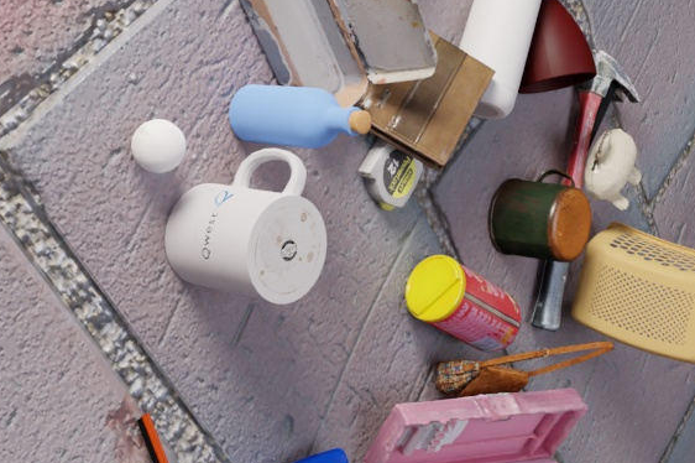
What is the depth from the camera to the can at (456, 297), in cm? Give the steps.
Edge pixels: (408, 276), (519, 330)
True span across the view ≈ 12.4 cm
Apparent span = √((519 - 408)² + (330 - 276)²) = 123 px
Focal length ≈ 1130 px
Distance = focal length · true span / apparent span = 1130 · 12.4 / 123 = 113.9 cm
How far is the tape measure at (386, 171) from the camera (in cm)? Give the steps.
Edge pixels: (407, 152), (379, 207)
True span across the view ≈ 5.8 cm
Apparent span = √((407 - 379)² + (207 - 152)²) = 62 px
Distance = focal length · true span / apparent span = 1130 · 5.8 / 62 = 105.7 cm
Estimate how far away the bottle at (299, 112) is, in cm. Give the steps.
Edge pixels: (228, 113), (370, 120)
True span across the view ≈ 11.3 cm
Apparent span = √((370 - 228)² + (120 - 113)²) = 142 px
Distance = focal length · true span / apparent span = 1130 · 11.3 / 142 = 89.9 cm
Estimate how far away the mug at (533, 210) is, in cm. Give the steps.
Edge pixels: (487, 216), (592, 216)
True span across the view ≈ 11.3 cm
Apparent span = 592 - 487 = 105 px
Distance = focal length · true span / apparent span = 1130 · 11.3 / 105 = 121.6 cm
